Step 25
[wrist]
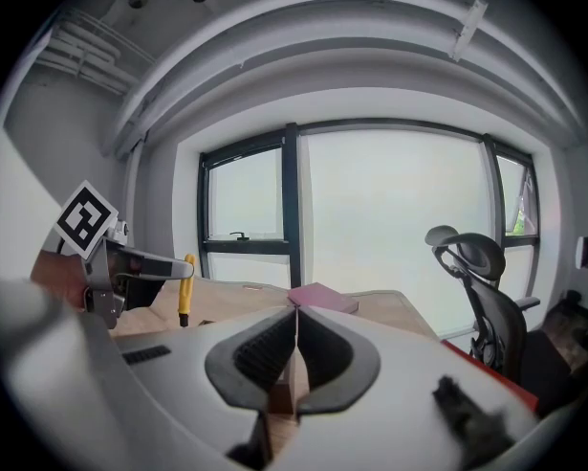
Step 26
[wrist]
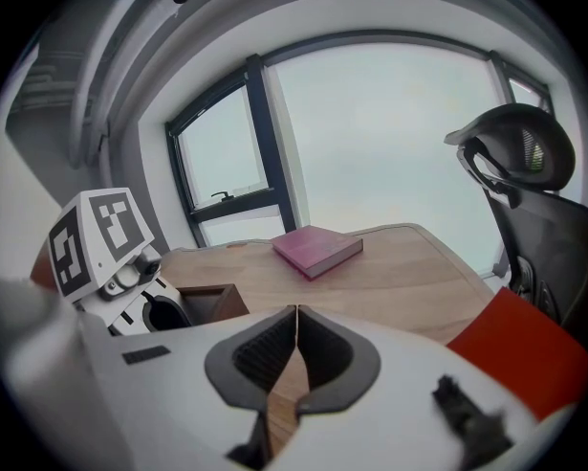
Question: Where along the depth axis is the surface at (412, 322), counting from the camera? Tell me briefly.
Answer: Maybe 5.3 in.

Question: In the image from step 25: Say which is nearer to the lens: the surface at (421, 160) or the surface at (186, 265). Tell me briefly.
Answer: The surface at (186, 265), by the look of it.

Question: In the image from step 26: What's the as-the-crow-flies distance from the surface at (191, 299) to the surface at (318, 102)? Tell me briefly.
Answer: About 38.7 in.

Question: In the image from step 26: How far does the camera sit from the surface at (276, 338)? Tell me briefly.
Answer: That's 3.0 in.

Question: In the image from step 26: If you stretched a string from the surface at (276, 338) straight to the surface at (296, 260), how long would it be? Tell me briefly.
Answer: My estimate is 9.0 in.

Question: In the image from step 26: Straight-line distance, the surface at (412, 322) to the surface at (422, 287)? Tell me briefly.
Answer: They're about 2.9 in apart.

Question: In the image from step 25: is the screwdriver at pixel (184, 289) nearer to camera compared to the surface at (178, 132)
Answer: Yep.

